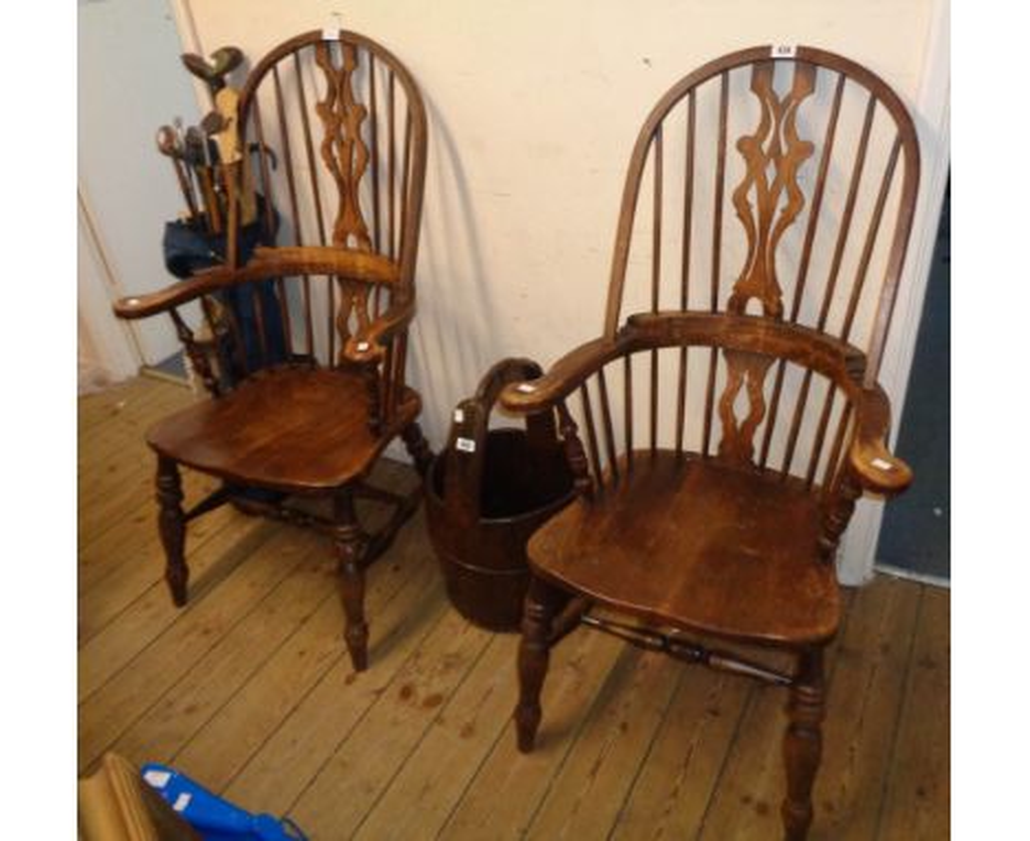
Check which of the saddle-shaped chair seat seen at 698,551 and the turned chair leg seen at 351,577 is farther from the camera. the turned chair leg
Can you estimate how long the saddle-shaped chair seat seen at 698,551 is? 0.48 meters
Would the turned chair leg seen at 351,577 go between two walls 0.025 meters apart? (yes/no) no
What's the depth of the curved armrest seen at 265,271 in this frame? 2.39 meters
